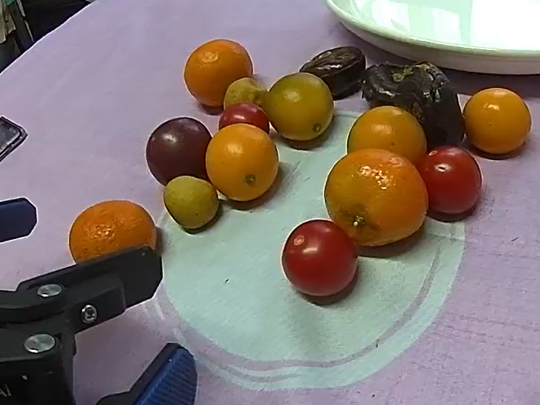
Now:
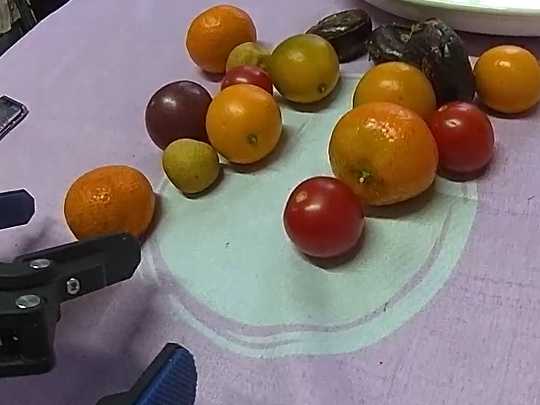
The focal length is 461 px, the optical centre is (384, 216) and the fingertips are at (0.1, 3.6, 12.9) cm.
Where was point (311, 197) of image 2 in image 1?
[308, 240]
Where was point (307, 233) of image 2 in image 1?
[303, 273]
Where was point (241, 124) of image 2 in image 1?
[239, 164]
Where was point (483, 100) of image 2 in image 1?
[471, 142]
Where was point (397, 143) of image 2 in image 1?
[389, 191]
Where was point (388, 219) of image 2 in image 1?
[379, 259]
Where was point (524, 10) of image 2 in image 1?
[513, 51]
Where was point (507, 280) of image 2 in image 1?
[491, 319]
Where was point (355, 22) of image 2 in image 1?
[348, 59]
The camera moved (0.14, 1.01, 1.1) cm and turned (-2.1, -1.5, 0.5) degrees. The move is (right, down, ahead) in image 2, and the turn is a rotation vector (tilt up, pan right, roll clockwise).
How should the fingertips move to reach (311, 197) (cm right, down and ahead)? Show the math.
In image 1: (308, 240)
Lens distortion: small
With the camera's turn undone = (308, 240) rotated by (2.1, 1.5, -0.5) degrees = (321, 224)
Parallax in y = 224 - 197 = 27 px
Pixels from centre = 224 - 216 = 8 px
Depth = (focal length · move down - pixels from centre · move ahead) / parallax = (461 · 1.01 - 8 · 1.1) / 27 = (465.61 - 8.8) / 27 = 456.81 / 27 = 16.9 cm
Right of the camera = (x - centre x) · depth / focal length = (311 - 384) · 16.9 / 461 = -2.7 cm
Down from the camera = (y - centre y) · depth / focal length = (197 - 216) · 16.9 / 461 = -0.7 cm
From the fingertips = (right, down, depth) - fingertips = (-2.7, -0.7, 16.9) - (0.1, 3.6, 12.9) = (-2.8, -4.3, 4.0) cm
Between the fingers? no
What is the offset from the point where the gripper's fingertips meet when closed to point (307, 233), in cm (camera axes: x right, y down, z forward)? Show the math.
In image 1: (303, 273)
Lens distortion: too large to triangulate
Depth by eye ≈ 16.2 cm
Right of the camera = (x - centre x) · depth / focal length = (307 - 384) · 16.2 / 461 = -2.7 cm
Down from the camera = (y - centre y) · depth / focal length = (233 - 216) · 16.2 / 461 = 0.6 cm
From the fingertips = (right, down, depth) - fingertips = (-2.7, 0.6, 16.2) - (0.1, 3.6, 12.9) = (-2.8, -3.0, 3.3) cm
Between the fingers? no
